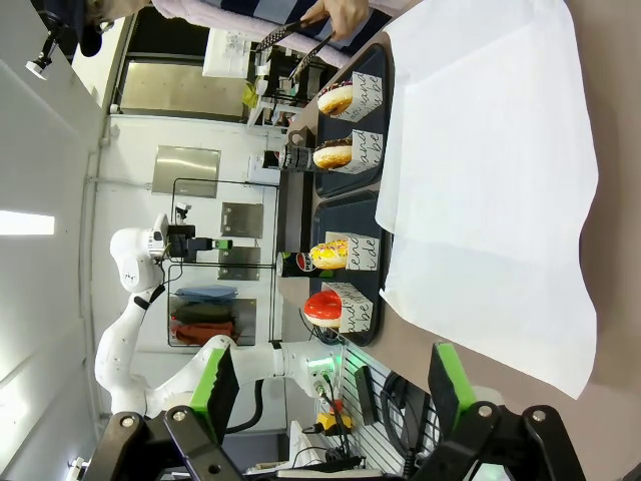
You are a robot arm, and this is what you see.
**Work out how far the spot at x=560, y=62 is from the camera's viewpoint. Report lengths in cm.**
23.0 cm

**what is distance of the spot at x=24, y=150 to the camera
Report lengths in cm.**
197.8 cm

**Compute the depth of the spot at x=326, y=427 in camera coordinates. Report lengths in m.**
0.927 m

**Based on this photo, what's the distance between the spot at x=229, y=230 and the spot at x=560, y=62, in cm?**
375.1 cm

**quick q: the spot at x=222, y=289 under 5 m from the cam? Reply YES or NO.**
YES

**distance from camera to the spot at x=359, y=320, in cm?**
55.9 cm

